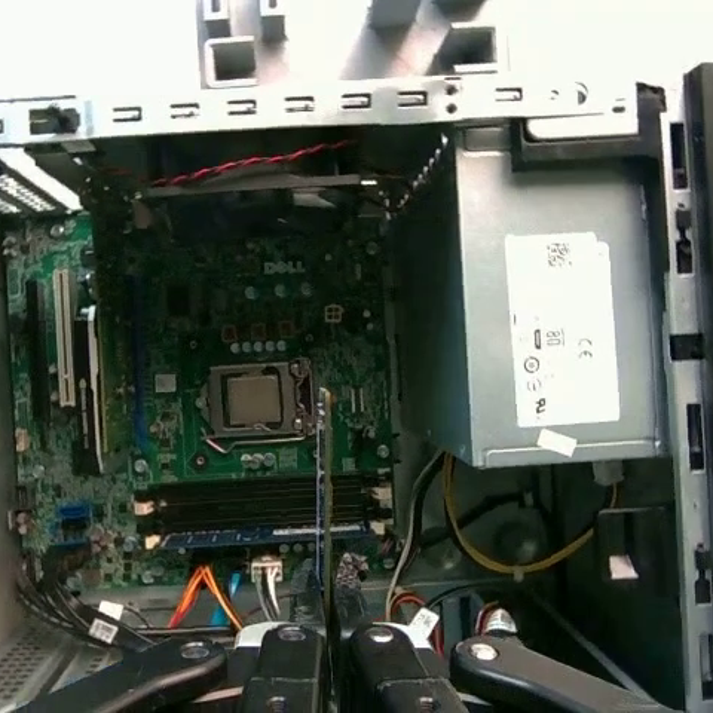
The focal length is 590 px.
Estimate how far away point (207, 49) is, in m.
0.349
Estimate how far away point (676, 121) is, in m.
0.231
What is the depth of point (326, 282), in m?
0.381
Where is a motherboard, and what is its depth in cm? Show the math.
Location: (176, 357)
Edge pixels: (14, 402), (390, 390)
Span in the image = sqrt((390 - 14)**2 + (402 - 390)**2) = 376 px
Physical span ~ 24.3 cm
Distance from the camera = focal length * physical span / span in the image = 590 * 24.3 / 376 = 38.1 cm
